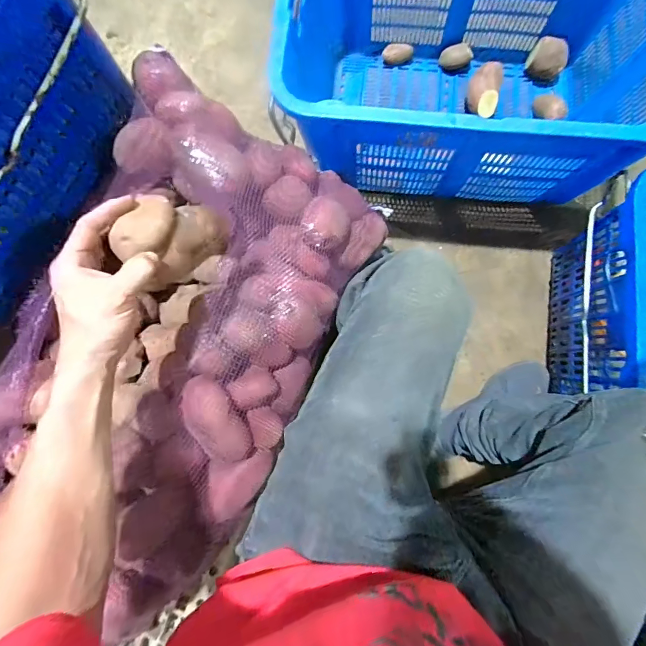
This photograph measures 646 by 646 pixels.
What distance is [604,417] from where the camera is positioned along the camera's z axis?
1.378 feet

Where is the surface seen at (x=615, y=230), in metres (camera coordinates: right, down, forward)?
(0.482, -0.154, 0.602)

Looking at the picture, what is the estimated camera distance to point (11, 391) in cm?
52.9

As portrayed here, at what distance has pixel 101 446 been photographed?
0.376 meters

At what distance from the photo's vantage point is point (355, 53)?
897 mm

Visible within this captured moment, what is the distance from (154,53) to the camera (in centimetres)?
55.2

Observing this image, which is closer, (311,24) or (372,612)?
(372,612)

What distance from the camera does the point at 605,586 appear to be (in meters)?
0.393

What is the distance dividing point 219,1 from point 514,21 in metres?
0.788

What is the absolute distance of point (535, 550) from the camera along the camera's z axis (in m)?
0.425

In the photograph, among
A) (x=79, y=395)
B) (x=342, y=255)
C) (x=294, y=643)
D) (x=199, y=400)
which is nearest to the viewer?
(x=294, y=643)

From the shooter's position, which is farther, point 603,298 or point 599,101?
point 599,101

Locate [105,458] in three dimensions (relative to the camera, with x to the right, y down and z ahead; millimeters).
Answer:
(-190, 115, 378)

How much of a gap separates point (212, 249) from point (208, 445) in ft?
0.846

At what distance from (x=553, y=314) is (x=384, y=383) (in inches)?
24.72

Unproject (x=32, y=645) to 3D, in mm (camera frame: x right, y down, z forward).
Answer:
(-153, 169, 244)

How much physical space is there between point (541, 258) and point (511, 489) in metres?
0.579

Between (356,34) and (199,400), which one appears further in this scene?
(356,34)

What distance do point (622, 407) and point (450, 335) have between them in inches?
8.49

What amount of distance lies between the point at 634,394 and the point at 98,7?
1.436 metres

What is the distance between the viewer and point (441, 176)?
84.3 cm

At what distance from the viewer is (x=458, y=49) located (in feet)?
2.842

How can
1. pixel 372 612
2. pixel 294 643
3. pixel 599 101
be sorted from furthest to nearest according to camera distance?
1. pixel 599 101
2. pixel 372 612
3. pixel 294 643
